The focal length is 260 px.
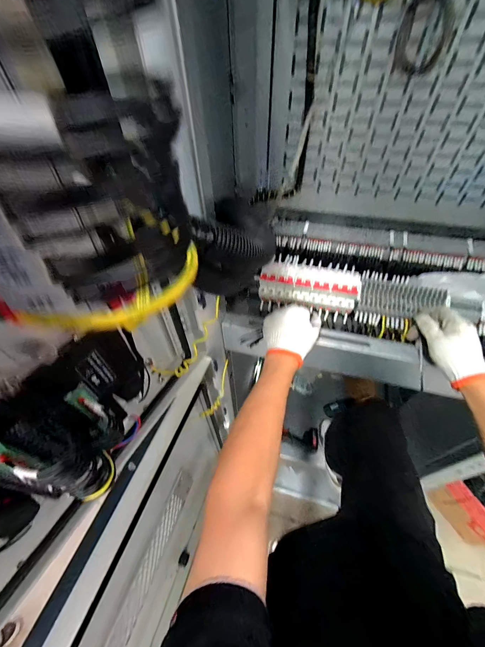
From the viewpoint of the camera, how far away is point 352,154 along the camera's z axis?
0.552 metres

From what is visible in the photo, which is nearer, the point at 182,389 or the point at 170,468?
the point at 182,389

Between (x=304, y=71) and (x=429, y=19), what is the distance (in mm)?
184

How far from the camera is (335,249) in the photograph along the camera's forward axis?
2.068 feet

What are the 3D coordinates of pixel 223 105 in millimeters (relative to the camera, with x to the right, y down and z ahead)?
(-38, -439, 540)

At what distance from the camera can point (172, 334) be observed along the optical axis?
0.434 metres

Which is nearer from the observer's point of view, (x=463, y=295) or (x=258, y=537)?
(x=258, y=537)

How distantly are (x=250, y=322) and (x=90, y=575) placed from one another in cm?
45.4

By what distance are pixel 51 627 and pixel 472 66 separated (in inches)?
39.07

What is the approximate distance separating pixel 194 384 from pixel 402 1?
2.310ft

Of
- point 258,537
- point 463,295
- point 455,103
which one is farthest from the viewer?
point 463,295

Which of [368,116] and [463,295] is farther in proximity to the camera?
[463,295]

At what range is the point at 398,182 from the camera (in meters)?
0.564

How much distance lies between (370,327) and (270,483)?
0.367 meters

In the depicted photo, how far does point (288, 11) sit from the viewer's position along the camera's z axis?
1.443 ft

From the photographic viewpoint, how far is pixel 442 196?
55.8 centimetres

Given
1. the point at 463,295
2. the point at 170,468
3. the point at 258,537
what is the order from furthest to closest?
the point at 170,468, the point at 463,295, the point at 258,537

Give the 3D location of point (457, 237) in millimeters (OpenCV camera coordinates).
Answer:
(478, -188, 591)

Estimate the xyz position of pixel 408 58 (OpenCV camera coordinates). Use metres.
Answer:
(0.267, -0.426, 0.437)

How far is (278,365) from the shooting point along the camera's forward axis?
1.412ft

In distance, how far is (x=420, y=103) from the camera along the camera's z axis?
472 mm

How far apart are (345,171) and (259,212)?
20.3cm

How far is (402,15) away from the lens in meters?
0.407
